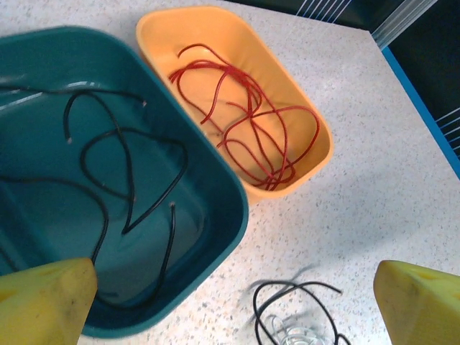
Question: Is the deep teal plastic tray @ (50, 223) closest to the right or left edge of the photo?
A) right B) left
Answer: B) left

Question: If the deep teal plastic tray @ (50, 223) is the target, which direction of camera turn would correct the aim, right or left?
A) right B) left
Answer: B) left

